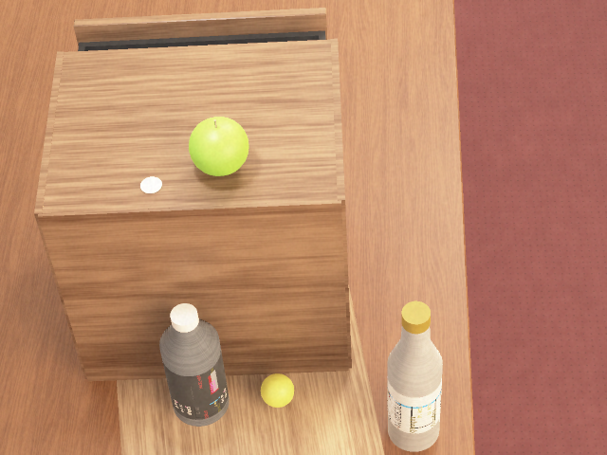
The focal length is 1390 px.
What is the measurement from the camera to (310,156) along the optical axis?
4.849 feet

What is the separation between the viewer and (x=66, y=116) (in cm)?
153.5

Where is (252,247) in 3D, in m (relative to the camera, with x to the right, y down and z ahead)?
(-0.054, 0.022, 1.489)

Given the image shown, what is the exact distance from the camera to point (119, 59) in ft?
5.213

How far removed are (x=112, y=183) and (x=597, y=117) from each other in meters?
1.652

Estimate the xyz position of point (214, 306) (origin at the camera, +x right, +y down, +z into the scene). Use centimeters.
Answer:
(-10.0, 9.0, 157.0)

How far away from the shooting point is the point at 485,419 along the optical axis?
8.010 ft

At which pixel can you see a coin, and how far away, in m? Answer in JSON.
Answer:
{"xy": [151, 185], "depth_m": 1.461}

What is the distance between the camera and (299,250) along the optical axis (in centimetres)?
149.4

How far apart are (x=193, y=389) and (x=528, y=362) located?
1.082 meters

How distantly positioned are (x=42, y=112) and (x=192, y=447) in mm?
608

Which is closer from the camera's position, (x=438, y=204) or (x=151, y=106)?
(x=151, y=106)

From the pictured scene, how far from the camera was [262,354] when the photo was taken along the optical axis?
1.644 metres

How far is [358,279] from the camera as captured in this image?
1762 mm

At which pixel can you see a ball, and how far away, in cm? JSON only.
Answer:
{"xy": [277, 390], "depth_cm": 161.8}

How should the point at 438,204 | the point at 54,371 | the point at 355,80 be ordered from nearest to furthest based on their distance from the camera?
the point at 54,371 < the point at 438,204 < the point at 355,80

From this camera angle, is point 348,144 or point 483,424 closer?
point 348,144

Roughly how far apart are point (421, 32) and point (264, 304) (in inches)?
25.45

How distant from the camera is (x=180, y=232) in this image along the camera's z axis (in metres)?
1.467
